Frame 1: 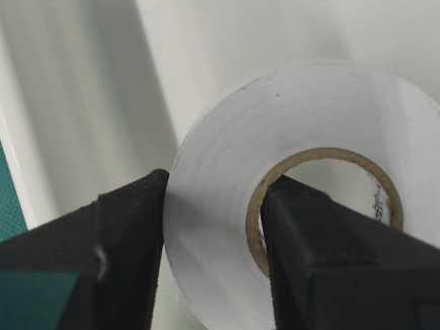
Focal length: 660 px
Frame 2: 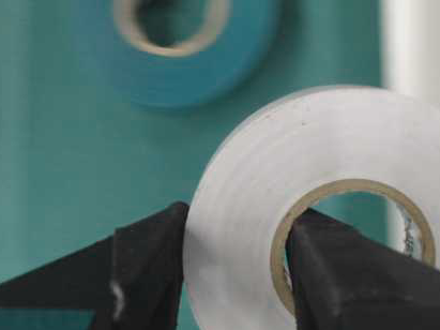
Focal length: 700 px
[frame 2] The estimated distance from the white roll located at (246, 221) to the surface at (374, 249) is 4 cm.
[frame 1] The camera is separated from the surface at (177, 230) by 15 cm.
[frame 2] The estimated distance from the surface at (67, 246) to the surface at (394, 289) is 19 cm.
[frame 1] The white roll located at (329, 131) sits 15 cm from the camera.
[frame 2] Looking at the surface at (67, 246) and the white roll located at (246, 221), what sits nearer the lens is the white roll located at (246, 221).
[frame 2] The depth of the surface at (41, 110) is 27 cm.
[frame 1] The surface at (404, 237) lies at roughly 10 cm from the camera.
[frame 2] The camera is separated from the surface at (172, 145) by 26 cm.
